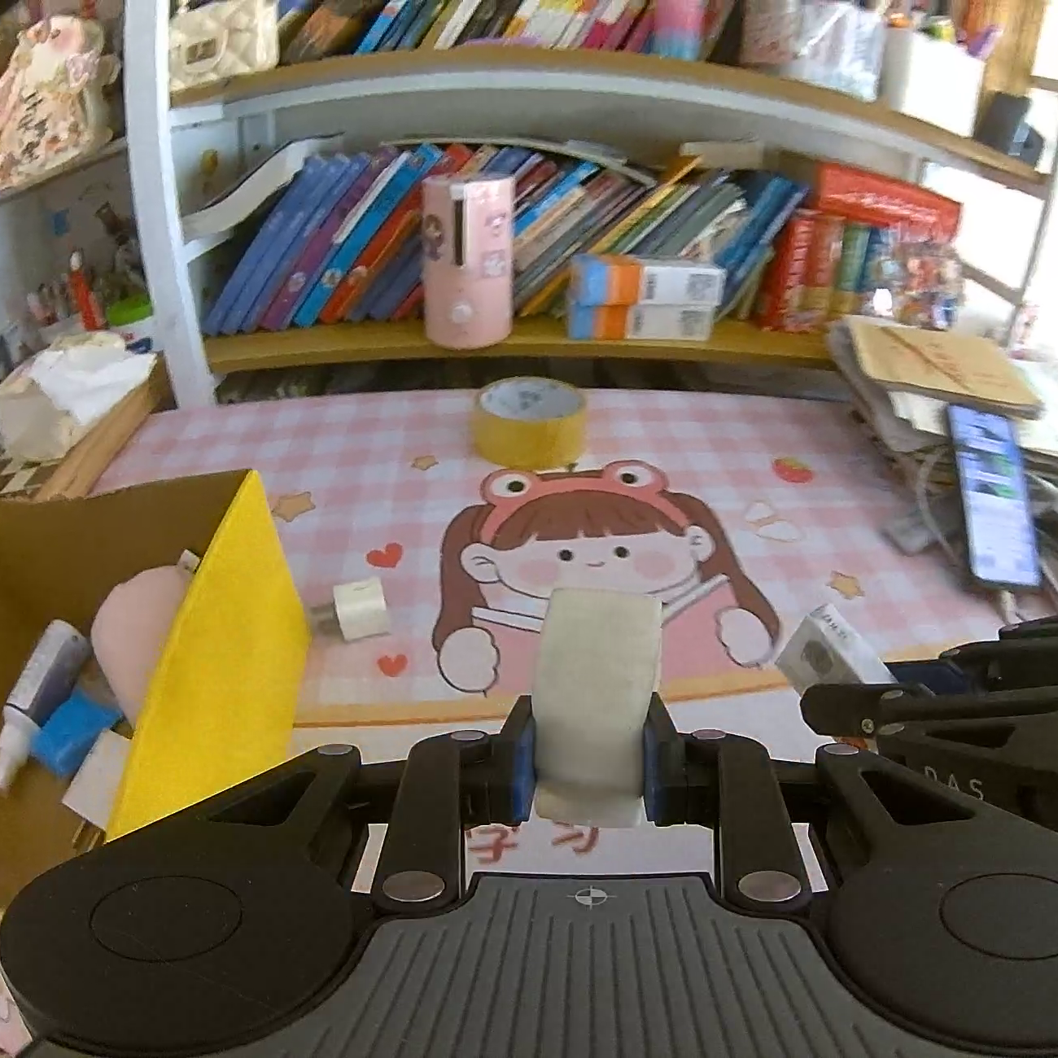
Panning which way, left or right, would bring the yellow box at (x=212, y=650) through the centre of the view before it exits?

Left

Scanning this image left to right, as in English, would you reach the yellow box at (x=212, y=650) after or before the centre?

Before

